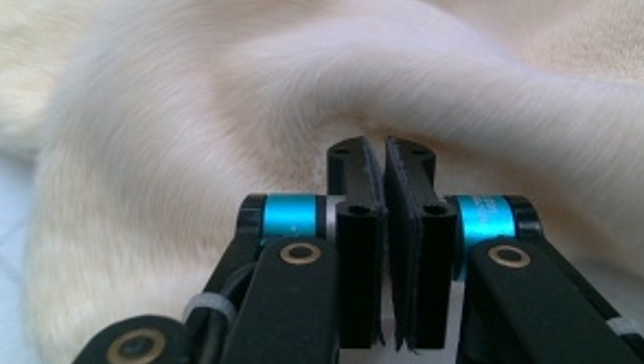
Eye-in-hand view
Between point (x=248, y=97) and point (x=191, y=323), the object deeper in the scene is point (x=248, y=97).
Of point (x=79, y=1) and point (x=73, y=134), the camera is farther from point (x=79, y=1).
Ranking point (x=539, y=255) and point (x=607, y=270) by depth, the farther comes out as point (x=607, y=270).
The camera is separated from point (x=244, y=97) by 141 mm.
The segment joining point (x=244, y=97) and point (x=539, y=255) has a length of 96 mm.
